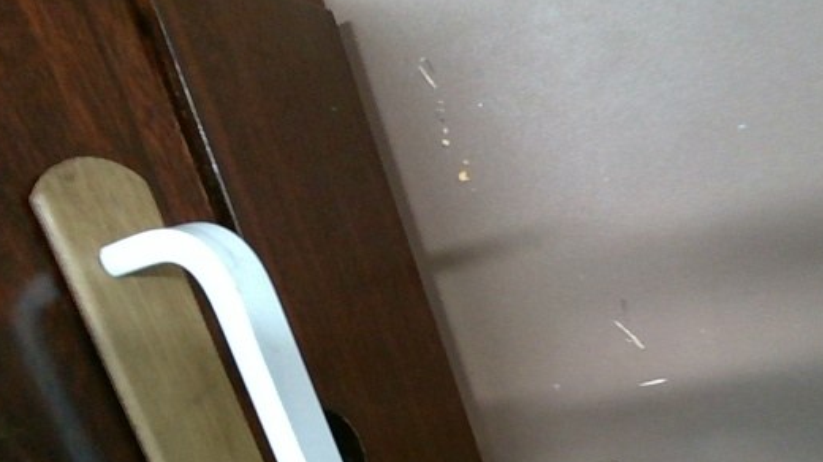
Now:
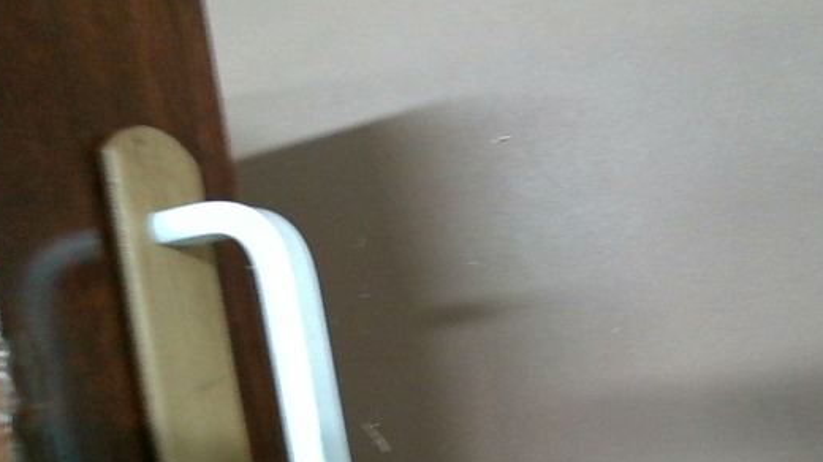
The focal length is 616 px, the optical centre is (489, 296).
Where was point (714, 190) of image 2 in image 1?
out of view
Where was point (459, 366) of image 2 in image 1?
[726, 245]
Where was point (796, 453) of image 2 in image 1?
out of view
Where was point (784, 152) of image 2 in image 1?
out of view
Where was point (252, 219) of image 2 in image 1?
moved
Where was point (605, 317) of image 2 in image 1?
out of view
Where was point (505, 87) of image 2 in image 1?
out of view
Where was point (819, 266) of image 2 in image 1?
out of view
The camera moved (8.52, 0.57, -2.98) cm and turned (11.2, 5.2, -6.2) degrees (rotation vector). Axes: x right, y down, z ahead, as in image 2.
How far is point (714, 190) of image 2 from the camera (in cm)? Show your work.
In image 1: out of view, so can't triangulate
Estimated depth ≈ 25.0 cm
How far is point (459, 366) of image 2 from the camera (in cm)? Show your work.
In image 1: (726, 245)
Lens distortion: small
With the camera's turn undone = (726, 245) rotated by (-11.2, -5.2, 6.2) degrees = (663, 388)
Disparity in x = 663 - 459 = 204 px
Pixels from centre = 663 - 489 = 174 px
Depth = (focal length * move right - pixels from centre * move ahead) / disparity = (616 * 8.52 - 174 * (-2.98)) / 204 = (5248.32 - (-518.52)) / 204 = 5766.84 / 204 = 28.3 cm
